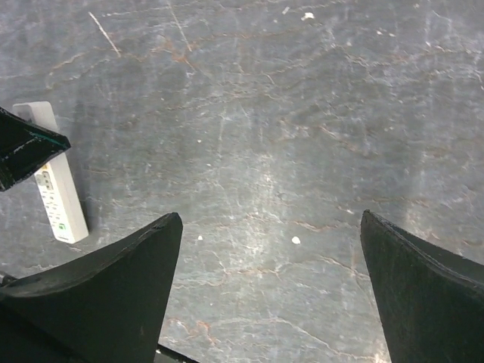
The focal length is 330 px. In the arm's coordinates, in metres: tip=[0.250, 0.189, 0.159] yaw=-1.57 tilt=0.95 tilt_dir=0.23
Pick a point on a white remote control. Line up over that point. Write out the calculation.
White remote control: at (53, 177)
Spot straight below the gripper: (322, 206)
Error right in the picture ≈ -0.264 m
Error up in the picture ≈ 0.029 m
Picture right, in the arm's axes = (cos(yaw), sin(yaw)) = (cos(-1.57), sin(-1.57)) = (0.001, -1.000)
Picture up, in the arm's axes = (-sin(yaw), cos(yaw)) = (1.000, 0.001)
Move = error right * picture right + error up * picture up = -0.264 * (0.001, -1.000) + 0.029 * (1.000, 0.001) = (0.029, 0.264) m
New position = tip + move = (0.250, 0.189) + (0.029, 0.264) = (0.279, 0.453) m
Distance to move = sqrt(0.029^2 + 0.264^2) = 0.266 m
Lined up before moving (within 0.02 m)? 0.266 >= 0.02, so no
